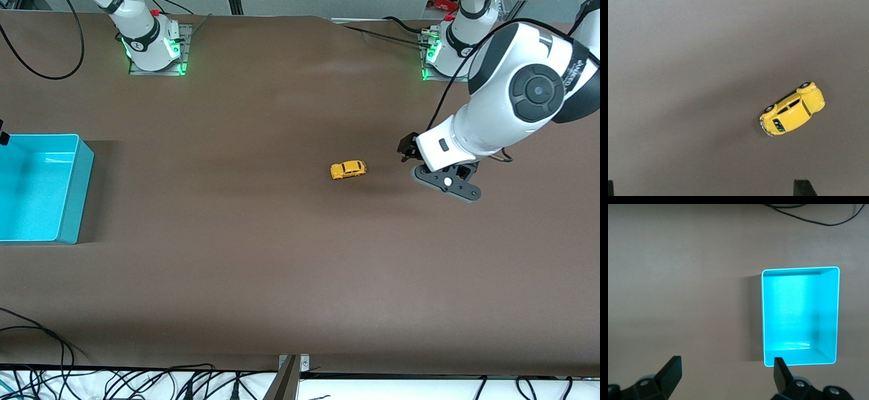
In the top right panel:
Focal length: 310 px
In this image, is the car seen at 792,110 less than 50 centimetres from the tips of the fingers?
Yes.

